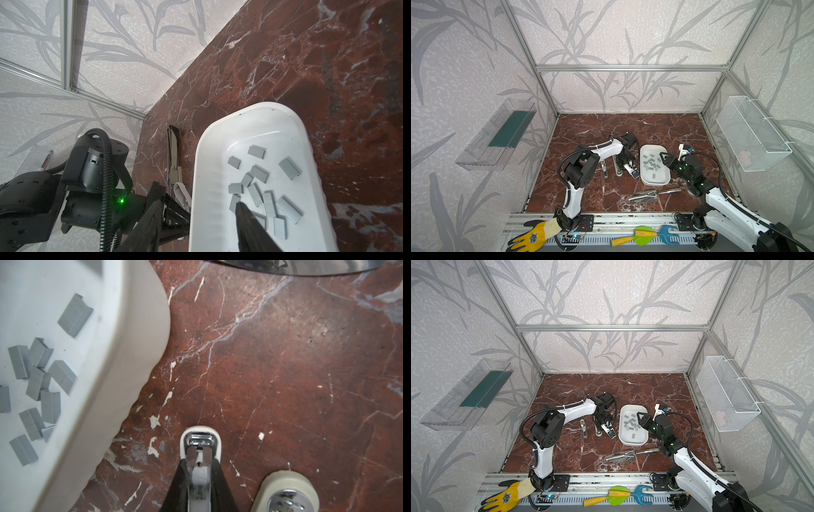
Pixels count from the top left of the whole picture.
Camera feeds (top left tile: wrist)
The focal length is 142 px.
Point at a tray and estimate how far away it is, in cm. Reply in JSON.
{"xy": [209, 174], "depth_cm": 24.7}
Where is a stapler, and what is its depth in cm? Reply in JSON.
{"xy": [173, 152], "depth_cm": 41.3}
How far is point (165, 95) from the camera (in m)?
0.680
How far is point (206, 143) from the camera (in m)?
0.255
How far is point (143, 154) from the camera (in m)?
0.679
